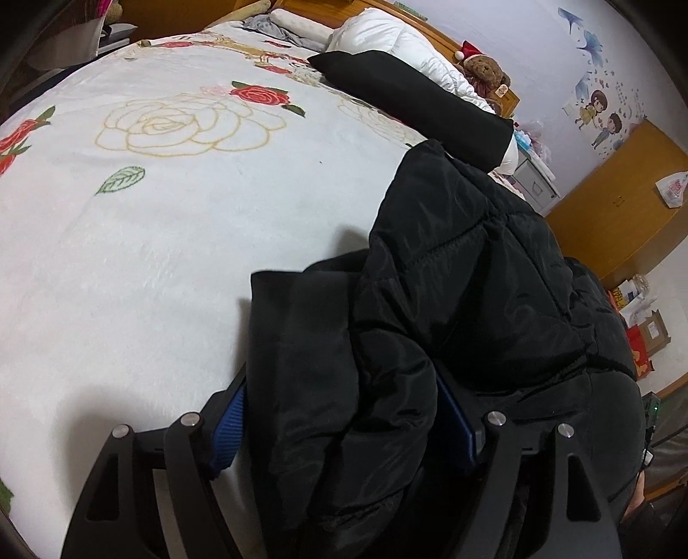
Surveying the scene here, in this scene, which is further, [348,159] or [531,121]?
[531,121]

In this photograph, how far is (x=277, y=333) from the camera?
0.294 feet

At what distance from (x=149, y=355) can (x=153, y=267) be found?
0.045 meters

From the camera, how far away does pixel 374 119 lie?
0.397 m

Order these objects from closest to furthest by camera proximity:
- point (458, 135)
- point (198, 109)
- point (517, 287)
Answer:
point (517, 287), point (198, 109), point (458, 135)

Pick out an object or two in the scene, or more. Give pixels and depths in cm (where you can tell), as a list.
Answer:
- white rose-print bed [171, 240]: 11.7 cm
- black puffer jacket [465, 275]: 9.9 cm
- teddy bear [486, 71]
- white duvet [399, 38]

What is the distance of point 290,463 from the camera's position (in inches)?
2.71

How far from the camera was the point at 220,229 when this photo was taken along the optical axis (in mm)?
135

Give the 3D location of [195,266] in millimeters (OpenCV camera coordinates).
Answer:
(-71, -14, 117)

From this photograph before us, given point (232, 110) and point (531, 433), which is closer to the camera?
point (531, 433)

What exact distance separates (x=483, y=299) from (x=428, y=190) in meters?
0.051

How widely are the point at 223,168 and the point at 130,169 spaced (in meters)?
0.072

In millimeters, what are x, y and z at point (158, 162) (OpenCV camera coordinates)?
(-129, -95, 138)

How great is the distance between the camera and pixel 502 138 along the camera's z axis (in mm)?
544

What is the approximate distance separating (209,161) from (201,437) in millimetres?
180

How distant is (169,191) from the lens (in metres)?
0.131

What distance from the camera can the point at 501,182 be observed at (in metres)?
0.770

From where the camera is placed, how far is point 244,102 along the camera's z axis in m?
0.237
